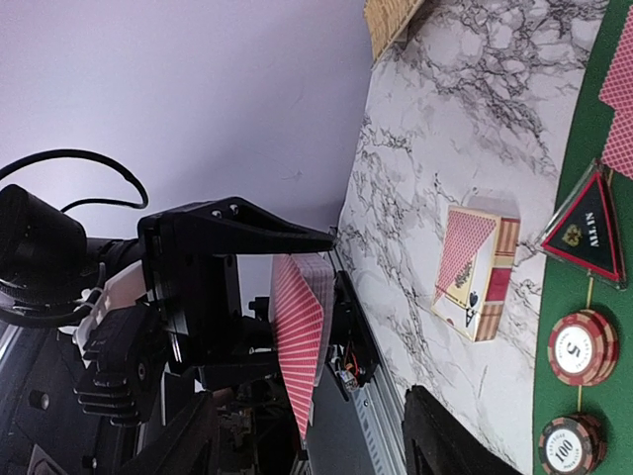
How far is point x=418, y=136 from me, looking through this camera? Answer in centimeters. 34.7 centimeters.
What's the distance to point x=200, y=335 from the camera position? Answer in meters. 0.190 meters.
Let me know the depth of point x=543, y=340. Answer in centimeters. 17.0 centimeters.
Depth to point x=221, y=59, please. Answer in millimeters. 474 millimeters.
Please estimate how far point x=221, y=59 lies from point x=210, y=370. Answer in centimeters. 46.6 centimeters.
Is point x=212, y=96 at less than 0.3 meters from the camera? Nope.
